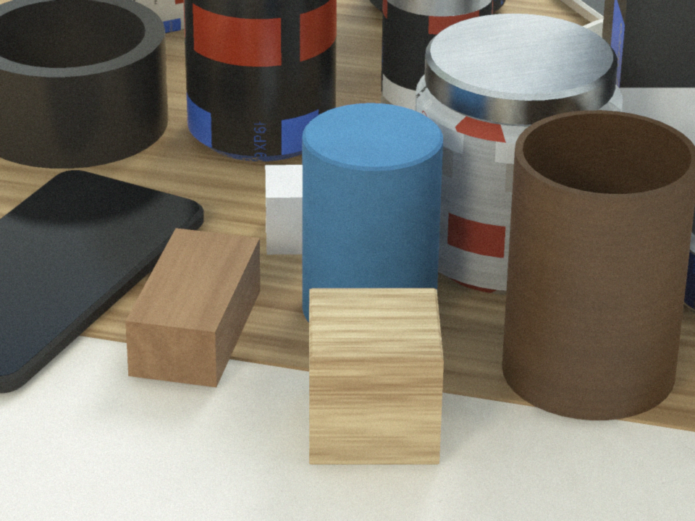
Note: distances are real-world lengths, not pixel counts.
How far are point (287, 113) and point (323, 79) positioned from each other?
24 mm

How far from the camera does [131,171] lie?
39.25 inches

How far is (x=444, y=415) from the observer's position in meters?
0.835

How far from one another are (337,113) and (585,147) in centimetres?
10.3

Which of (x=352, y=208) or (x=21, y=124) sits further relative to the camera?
(x=21, y=124)

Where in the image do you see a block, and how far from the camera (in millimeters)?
[193, 307], 848 millimeters

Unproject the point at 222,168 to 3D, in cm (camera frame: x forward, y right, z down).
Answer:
(100.1, -5.9, -4.3)

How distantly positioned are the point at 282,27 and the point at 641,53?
166 mm

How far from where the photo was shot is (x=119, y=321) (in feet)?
2.911

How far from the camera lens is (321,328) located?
79.8 centimetres

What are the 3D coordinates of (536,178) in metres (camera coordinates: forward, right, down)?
(0.791, 0.070, -0.031)

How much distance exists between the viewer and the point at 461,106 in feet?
2.851

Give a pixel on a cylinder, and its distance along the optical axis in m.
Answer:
[371,199], 0.837 m

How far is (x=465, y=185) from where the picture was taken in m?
0.881

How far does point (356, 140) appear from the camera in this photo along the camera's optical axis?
0.849m

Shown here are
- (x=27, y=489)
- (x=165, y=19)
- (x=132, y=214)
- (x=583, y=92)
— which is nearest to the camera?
(x=27, y=489)

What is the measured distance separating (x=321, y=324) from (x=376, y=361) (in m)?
0.031

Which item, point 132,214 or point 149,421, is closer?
point 149,421

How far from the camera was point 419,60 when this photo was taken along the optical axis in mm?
1004
